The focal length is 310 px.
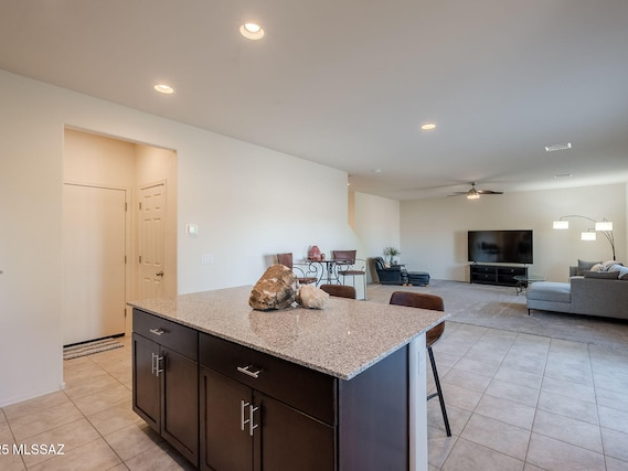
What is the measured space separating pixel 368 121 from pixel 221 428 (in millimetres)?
3269

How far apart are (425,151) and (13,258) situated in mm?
4972

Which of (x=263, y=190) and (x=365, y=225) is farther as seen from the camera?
(x=365, y=225)

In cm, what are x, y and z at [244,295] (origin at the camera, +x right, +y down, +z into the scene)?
(-57, 49, 258)

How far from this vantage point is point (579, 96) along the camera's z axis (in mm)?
2902

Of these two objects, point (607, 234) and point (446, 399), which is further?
point (607, 234)

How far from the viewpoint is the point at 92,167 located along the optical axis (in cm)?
423

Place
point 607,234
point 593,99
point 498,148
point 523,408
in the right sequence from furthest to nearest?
1. point 607,234
2. point 498,148
3. point 593,99
4. point 523,408

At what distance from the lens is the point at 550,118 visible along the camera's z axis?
3436 mm

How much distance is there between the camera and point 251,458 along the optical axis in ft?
4.67

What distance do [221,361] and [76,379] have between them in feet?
8.39

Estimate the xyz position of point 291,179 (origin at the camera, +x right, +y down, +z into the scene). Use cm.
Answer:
(-36, -93, 517)

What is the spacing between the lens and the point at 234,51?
2.33m

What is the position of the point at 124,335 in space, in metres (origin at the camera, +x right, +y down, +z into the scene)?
(-2.68, 1.42, 4.51)

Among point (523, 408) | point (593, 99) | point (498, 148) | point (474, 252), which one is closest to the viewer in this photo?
point (523, 408)

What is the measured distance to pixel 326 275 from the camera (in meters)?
5.84

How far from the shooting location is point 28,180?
2786 millimetres

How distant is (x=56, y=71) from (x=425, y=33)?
115 inches

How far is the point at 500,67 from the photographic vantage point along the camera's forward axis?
96.9 inches

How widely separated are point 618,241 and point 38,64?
1088 cm

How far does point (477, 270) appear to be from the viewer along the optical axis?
9216 mm

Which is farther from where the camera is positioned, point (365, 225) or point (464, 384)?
point (365, 225)

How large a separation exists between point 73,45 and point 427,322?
10.0ft
